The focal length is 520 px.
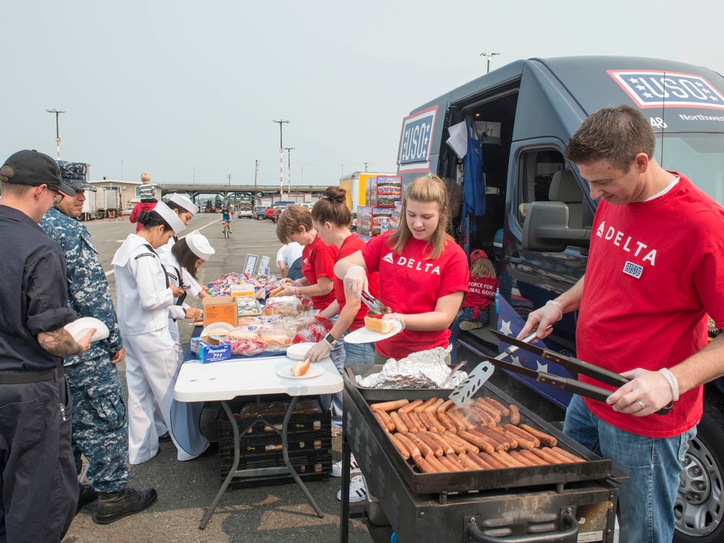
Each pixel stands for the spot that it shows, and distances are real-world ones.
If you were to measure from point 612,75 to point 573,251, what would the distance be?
142 cm

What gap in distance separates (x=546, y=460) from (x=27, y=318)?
90.8 inches

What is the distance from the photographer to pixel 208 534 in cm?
318

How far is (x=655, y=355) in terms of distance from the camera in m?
1.86

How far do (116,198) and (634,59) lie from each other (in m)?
58.2

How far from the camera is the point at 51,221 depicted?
3106 mm

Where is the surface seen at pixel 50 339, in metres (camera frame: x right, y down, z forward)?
(-1.44, 0.32, 2.41)

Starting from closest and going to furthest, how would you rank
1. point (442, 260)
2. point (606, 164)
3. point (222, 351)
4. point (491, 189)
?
point (606, 164)
point (442, 260)
point (222, 351)
point (491, 189)

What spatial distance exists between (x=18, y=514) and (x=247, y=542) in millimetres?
1236

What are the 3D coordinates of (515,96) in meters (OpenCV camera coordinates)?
(1.62, -1.84, 5.43)

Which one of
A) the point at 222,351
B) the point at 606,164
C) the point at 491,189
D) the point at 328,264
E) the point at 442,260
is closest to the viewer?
the point at 606,164

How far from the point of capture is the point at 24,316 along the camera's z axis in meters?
2.40

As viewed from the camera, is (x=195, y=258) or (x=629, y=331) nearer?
(x=629, y=331)

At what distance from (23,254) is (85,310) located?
822 mm

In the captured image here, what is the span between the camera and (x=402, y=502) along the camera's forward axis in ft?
5.70

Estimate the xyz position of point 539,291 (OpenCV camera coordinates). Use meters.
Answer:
(1.33, 0.15, 3.86)

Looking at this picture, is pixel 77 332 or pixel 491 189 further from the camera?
pixel 491 189

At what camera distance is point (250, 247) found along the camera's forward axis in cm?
2168

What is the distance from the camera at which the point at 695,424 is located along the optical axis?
193cm

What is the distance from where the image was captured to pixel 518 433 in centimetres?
209

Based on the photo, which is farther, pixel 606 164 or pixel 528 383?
pixel 528 383

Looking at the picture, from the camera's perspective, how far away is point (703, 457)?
103 inches

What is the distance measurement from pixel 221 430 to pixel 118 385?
0.73m
